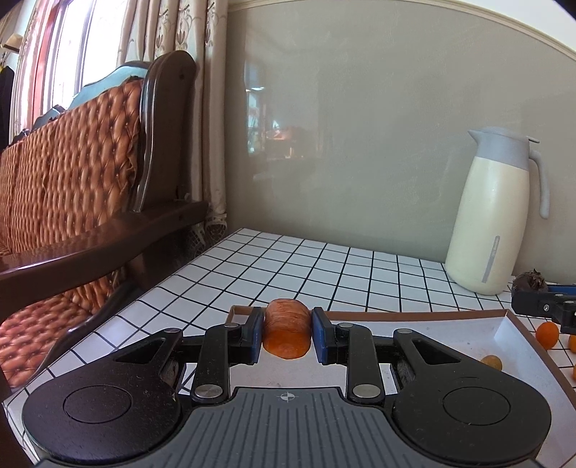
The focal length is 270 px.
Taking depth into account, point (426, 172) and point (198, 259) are 45.9 centimeters apart.
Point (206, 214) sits 58.7 centimeters from the camera.
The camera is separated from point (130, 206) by 45.5 centimeters.
